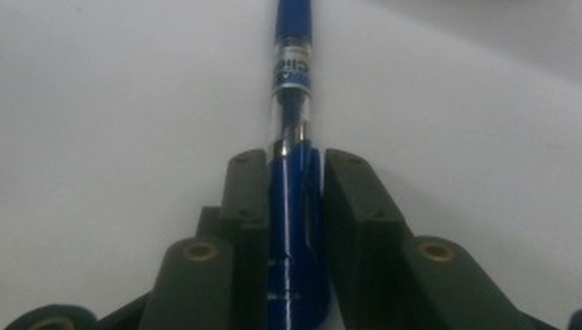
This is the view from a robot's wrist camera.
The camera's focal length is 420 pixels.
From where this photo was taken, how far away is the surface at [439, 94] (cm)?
I'd say 13.1 cm.
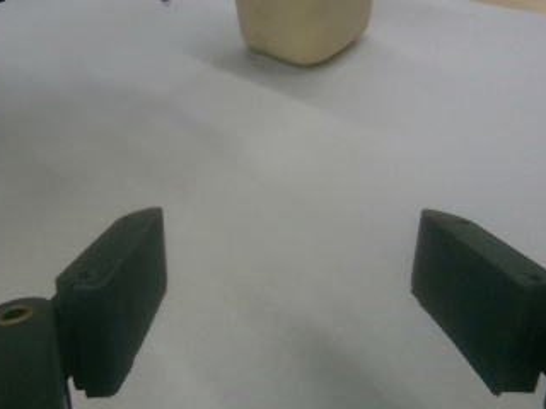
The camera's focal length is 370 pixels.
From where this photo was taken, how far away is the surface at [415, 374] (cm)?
I'd say 13.3 cm.
